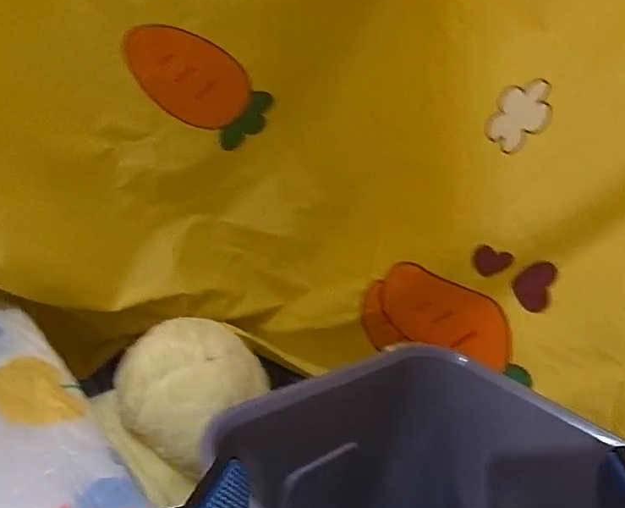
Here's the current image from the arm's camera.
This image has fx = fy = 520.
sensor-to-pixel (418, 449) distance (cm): 36.9
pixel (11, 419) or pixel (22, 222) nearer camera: pixel (11, 419)
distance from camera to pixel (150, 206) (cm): 48.8
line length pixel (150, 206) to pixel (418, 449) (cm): 33.1
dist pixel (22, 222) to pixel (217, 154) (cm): 20.3
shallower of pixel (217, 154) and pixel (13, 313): pixel (13, 313)
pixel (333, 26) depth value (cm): 48.8
